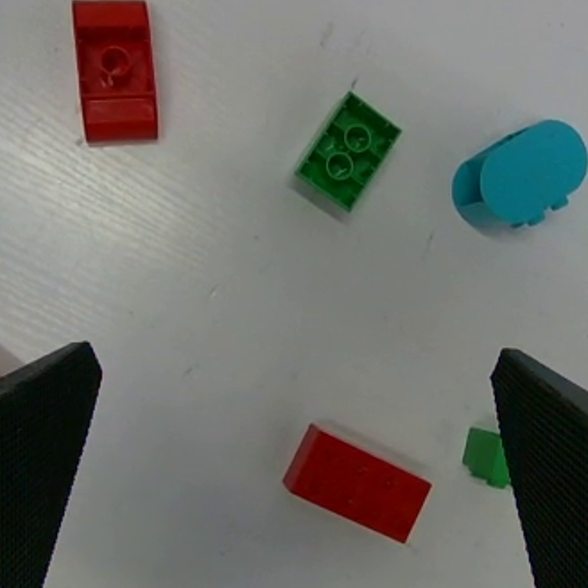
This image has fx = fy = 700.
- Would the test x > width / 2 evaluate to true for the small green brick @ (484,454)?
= yes
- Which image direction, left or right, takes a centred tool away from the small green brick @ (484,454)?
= left
